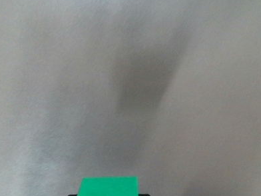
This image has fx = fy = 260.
estimated depth of the spot at <37, 51> = 21.4 cm
distance from camera to the spot at <131, 74> = 22.8 cm
the spot at <82, 113> range from camera = 23.4 cm
the spot at <65, 180> depth (from camera) = 25.4 cm
nearer of the spot at <258, 183> and the spot at <27, 88> = the spot at <27, 88>
the spot at <22, 43> distance to camera = 21.1 cm
